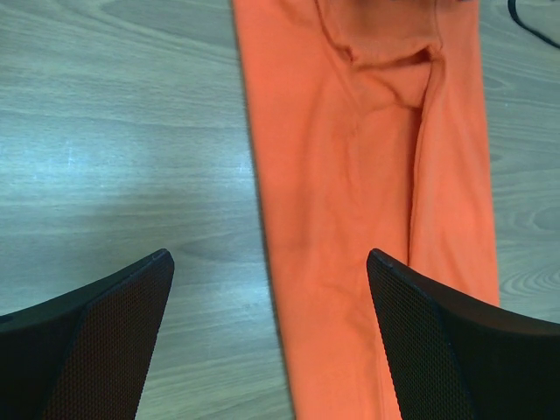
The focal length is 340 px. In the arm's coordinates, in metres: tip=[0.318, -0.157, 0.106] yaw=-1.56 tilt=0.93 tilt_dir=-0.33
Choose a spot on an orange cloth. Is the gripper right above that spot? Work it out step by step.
Orange cloth: at (364, 87)
Where the gripper would land: (217, 239)
Gap right in the picture ≈ 0.118 m
Gap up in the picture ≈ 0.118 m
Picture right, in the arm's axes = (cos(yaw), sin(yaw)) = (cos(-1.56), sin(-1.56)) = (0.011, -1.000)
Picture up, in the arm's axes = (-sin(yaw), cos(yaw)) = (1.000, 0.011)
Move = gap right * picture right + gap up * picture up = 0.118 * (0.011, -1.000) + 0.118 * (1.000, 0.011) = (0.119, -0.117) m
Goal = tip + move = (0.318, -0.157) + (0.119, -0.117) = (0.437, -0.274) m
Distance to move = sqrt(0.119^2 + (-0.117)^2) = 0.167 m
Lined up (within 0.02 m)? 0.167 >= 0.02, so no
